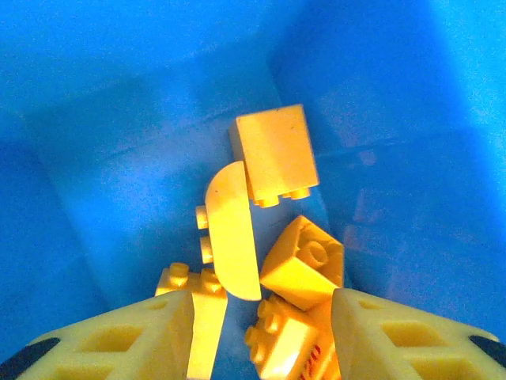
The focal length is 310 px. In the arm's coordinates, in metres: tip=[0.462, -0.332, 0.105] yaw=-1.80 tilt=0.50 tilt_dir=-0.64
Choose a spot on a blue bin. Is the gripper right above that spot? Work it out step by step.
Blue bin: pixel (123, 94)
Going straight down, the gripper lands at: (238, 270)
Gap right in the image ≈ -0.055 m
Gap up in the image ≈ 0.085 m
Image right, in the arm's axes = (cos(yaw), sin(yaw)) = (cos(-1.80), sin(-1.80)) = (-0.227, -0.974)
Image up, in the arm's axes = (-sin(yaw), cos(yaw)) = (0.974, -0.227)
Move = gap right × image right + gap up × image up = -0.055 × (-0.227, -0.974) + 0.085 × (0.974, -0.227) = (0.095, 0.034) m
New position = tip + move = (0.462, -0.332) + (0.095, 0.034) = (0.557, -0.298) m
Distance to move = √(0.095² + 0.034²) = 0.101 m
Lined up (within 0.02 m)? 0.101 ≥ 0.02, so no
